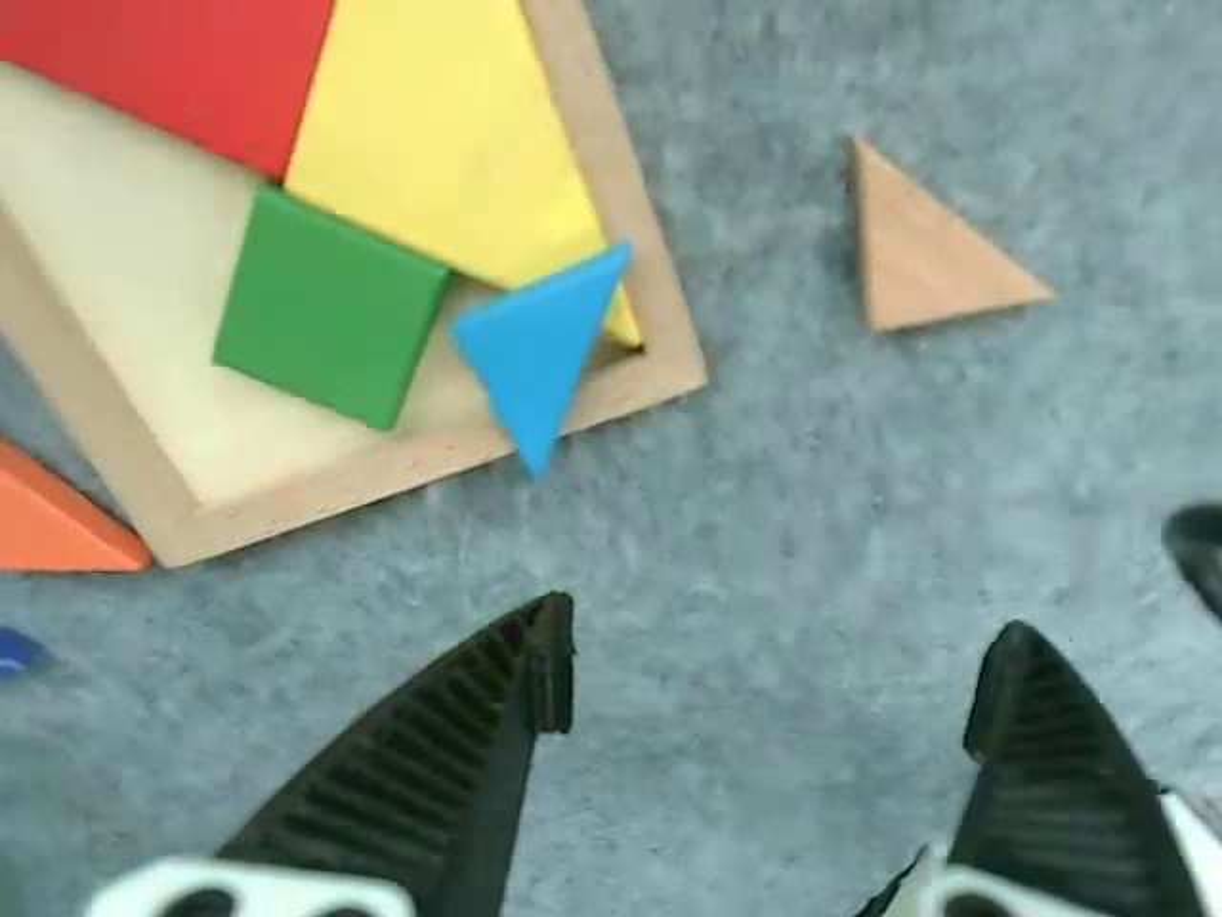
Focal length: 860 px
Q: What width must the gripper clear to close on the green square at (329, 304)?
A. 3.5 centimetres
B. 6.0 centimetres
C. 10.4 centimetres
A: A
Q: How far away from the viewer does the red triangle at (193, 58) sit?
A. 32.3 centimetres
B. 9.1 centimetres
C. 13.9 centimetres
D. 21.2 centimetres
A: C
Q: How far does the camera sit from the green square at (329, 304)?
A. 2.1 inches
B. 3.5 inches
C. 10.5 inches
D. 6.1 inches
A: D
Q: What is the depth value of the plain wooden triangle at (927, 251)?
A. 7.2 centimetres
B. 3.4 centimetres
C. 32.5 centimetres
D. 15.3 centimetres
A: D
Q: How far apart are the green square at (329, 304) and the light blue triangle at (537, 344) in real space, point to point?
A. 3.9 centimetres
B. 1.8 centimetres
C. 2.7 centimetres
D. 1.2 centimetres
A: A
